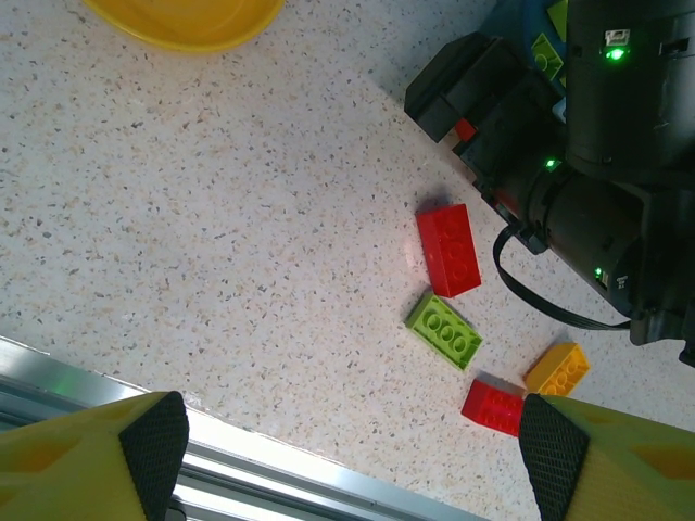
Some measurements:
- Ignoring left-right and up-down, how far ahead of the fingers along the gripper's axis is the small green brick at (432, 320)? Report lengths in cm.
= 20.0
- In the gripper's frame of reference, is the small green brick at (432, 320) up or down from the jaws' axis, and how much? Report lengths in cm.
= 11.5 down
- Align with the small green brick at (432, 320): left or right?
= right
